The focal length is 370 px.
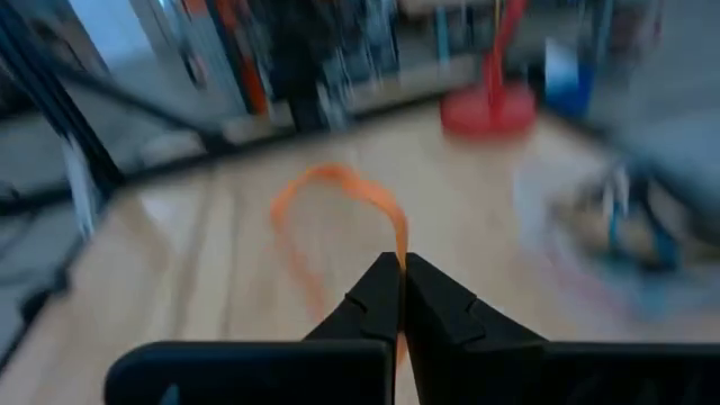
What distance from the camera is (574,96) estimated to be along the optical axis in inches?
85.73

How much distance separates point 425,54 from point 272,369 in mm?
3654

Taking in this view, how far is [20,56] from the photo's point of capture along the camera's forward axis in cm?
51.4

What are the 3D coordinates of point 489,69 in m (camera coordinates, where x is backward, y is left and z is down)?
(-0.549, -0.195, -0.205)

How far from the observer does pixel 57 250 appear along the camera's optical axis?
52.3 cm

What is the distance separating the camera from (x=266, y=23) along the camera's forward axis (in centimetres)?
43.7

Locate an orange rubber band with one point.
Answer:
(384, 200)

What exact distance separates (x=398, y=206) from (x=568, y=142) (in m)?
0.26

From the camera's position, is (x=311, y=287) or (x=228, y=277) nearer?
(x=311, y=287)

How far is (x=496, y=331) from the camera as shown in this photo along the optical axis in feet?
0.20

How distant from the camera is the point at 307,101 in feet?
2.04

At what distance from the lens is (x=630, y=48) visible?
2.67 meters

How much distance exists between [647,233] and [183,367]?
360 mm

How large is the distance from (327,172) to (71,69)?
0.41m

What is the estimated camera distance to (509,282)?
1.095 ft

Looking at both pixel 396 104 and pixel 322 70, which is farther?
pixel 396 104

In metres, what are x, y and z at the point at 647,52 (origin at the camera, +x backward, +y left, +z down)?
(-2.599, -2.067, -1.100)

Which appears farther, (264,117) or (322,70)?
(264,117)
